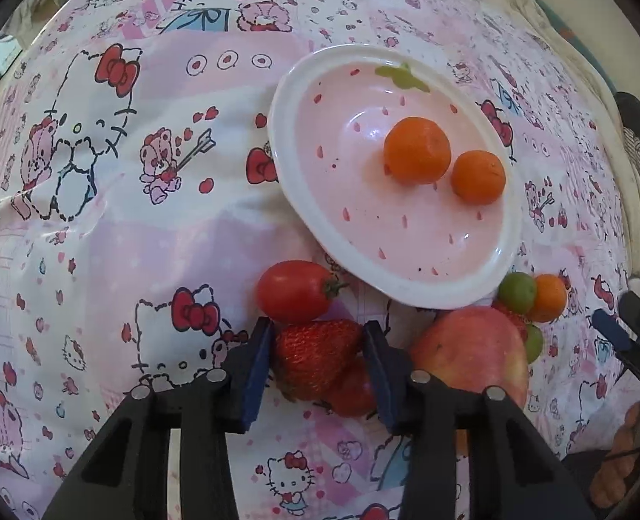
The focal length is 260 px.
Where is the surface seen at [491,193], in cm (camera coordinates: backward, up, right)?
(-15.5, 4.8, 12.4)

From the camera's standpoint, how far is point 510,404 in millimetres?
55

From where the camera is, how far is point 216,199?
0.123m

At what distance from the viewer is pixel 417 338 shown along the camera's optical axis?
14.6cm

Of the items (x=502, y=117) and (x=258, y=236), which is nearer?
(x=258, y=236)

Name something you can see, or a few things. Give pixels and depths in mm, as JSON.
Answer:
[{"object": "red tomato", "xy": [292, 291], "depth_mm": 103}, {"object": "pink plate", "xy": [316, 166], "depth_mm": 145}, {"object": "red apple", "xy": [471, 353], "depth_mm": 95}, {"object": "pink Hello Kitty cloth", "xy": [124, 242], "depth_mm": 97}, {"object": "red strawberry", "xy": [316, 355], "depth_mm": 99}]

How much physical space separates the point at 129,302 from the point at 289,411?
3.66 inches

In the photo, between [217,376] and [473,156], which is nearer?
[217,376]

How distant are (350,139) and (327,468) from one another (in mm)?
197

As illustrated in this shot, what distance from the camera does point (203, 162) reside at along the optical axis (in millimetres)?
126

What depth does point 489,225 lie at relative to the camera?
17.2 cm

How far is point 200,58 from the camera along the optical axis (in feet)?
0.402

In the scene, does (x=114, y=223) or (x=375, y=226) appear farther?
(x=375, y=226)

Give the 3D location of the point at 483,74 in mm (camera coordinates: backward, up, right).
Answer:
(-193, 206, 182)

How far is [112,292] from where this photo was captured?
91 millimetres

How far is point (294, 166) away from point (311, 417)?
5.03 inches

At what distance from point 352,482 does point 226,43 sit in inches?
11.12

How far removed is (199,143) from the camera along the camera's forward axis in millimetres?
124
